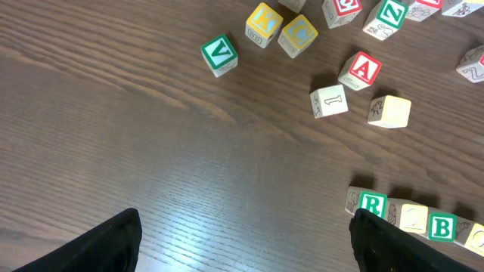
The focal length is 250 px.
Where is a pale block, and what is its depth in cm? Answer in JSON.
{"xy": [328, 98], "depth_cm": 26.5}
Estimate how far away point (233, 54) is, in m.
0.26
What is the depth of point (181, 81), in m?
0.29
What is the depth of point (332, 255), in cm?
29.2
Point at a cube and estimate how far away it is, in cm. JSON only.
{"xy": [298, 35], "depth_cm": 26.5}
